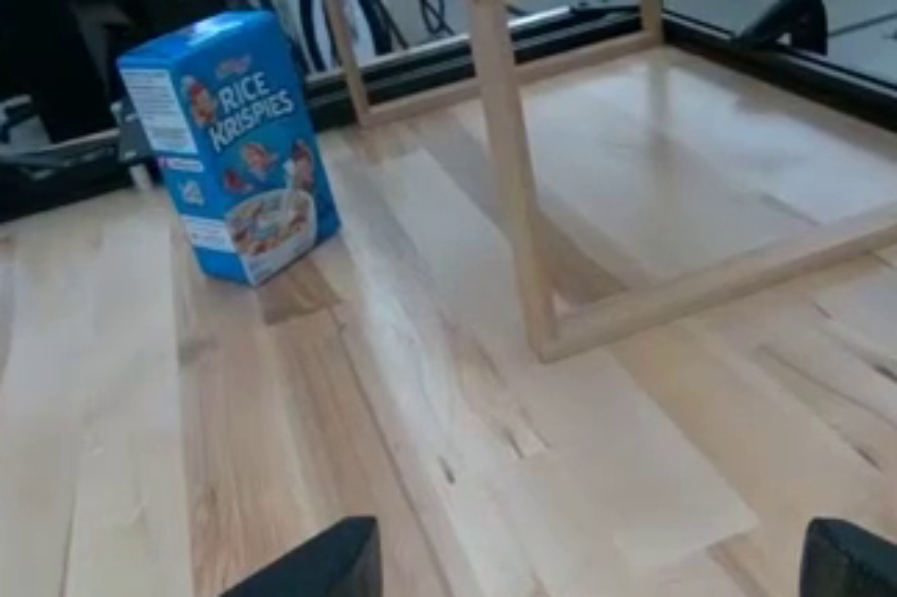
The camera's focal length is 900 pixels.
Let me know the length of the box at (215, 93).
5.0 in.
What's the minimum gripper opening that fits around the box at (215, 93)?
3.2 in.
